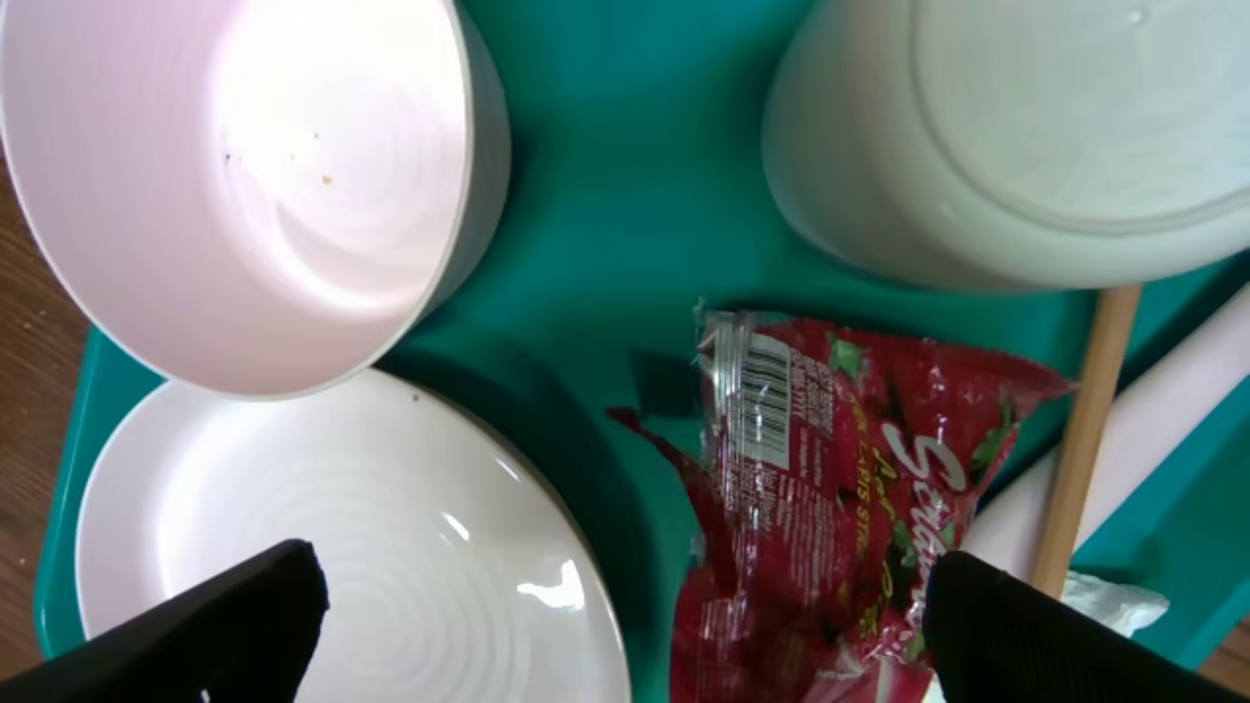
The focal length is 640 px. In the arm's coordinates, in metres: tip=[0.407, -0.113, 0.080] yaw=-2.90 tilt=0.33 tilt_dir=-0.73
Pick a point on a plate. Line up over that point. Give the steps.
Plate: at (358, 469)
Going straight down, the gripper lands at: (674, 441)
Error right in the image ~ -0.099 m
Error up in the image ~ -0.021 m
Image right, in the arm's axes = (cos(yaw), sin(yaw)) = (cos(-2.90), sin(-2.90)) = (-0.971, -0.239)
Image up, in the arm's axes = (-sin(yaw), cos(yaw)) = (0.239, -0.971)
Move = error right * image right + error up * image up = -0.099 * (-0.971, -0.239) + (-0.021) * (0.239, -0.971) = (0.091, 0.044) m
New position = tip + move = (0.407, -0.113) + (0.091, 0.044) = (0.498, -0.069) m
Length of the move = sqrt(0.091**2 + 0.044**2) = 0.101 m
Lined up already (within 0.02 m)? 0.101 >= 0.02, so no
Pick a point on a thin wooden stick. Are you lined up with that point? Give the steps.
Thin wooden stick: at (1118, 301)
Going straight down, the gripper lands at: (674, 441)
Error right in the image ~ 0.094 m
Error up in the image ~ 0.039 m
Image right, in the arm's axes = (cos(yaw), sin(yaw)) = (cos(-2.90), sin(-2.90)) = (-0.971, -0.239)
Image up, in the arm's axes = (-sin(yaw), cos(yaw)) = (0.239, -0.971)
Move = error right * image right + error up * image up = 0.094 * (-0.971, -0.239) + 0.039 * (0.239, -0.971) = (-0.082, -0.060) m
New position = tip + move = (0.407, -0.113) + (-0.082, -0.060) = (0.325, -0.173) m
Length of the move = sqrt((-0.082)**2 + (-0.060)**2) = 0.102 m
Lined up (within 0.02 m)? 0.102 >= 0.02, so no
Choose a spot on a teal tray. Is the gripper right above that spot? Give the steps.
Teal tray: at (645, 231)
Going straight down, the gripper lands at: (674, 441)
Error right in the image ~ -0.010 m
Error up in the image ~ 0.052 m
Image right, in the arm's axes = (cos(yaw), sin(yaw)) = (cos(-2.90), sin(-2.90)) = (-0.971, -0.239)
Image up, in the arm's axes = (-sin(yaw), cos(yaw)) = (0.239, -0.971)
Move = error right * image right + error up * image up = -0.010 * (-0.971, -0.239) + 0.052 * (0.239, -0.971) = (0.022, -0.048) m
New position = tip + move = (0.407, -0.113) + (0.022, -0.048) = (0.429, -0.161) m
Length of the move = sqrt(0.022**2 + (-0.048)**2) = 0.053 m
Lined up (within 0.02 m)? 0.053 >= 0.02, so no
